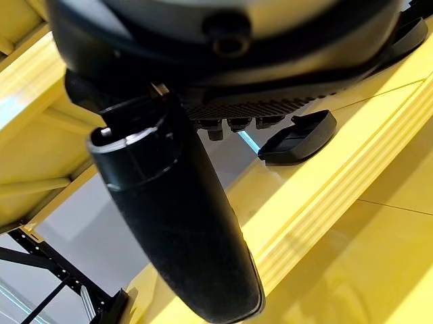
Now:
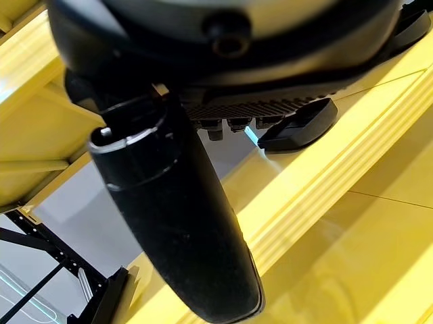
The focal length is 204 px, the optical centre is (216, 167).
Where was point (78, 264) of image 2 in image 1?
[80, 282]
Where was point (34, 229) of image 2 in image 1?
[37, 248]
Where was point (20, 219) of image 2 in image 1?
[23, 237]
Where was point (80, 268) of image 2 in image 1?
[83, 286]
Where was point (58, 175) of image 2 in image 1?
[60, 192]
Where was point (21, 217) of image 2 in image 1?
[23, 236]
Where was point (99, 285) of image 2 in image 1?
[102, 303]
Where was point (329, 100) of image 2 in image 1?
[327, 111]
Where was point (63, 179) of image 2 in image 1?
[65, 196]
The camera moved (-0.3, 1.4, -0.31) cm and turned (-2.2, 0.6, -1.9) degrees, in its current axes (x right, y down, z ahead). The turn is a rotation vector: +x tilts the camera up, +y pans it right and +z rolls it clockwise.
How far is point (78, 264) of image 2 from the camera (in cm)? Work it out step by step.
Same point in image 1: (80, 282)
Lens distortion: small
Without the rotation = (80, 282) rotated by (2.2, -0.6, 1.9) degrees = (76, 268)
Disparity in y = 268 − 264 = 4 px, too small to triangulate
Estimated depth ≈ 68.7 cm
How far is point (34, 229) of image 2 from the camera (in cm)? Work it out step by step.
Same point in image 1: (37, 248)
Lens distortion: small
Without the rotation = (37, 248) rotated by (2.2, -0.6, 1.9) degrees = (33, 234)
Disparity in y = 234 − 229 = 5 px, too small to triangulate
Estimated depth ≈ 64.5 cm
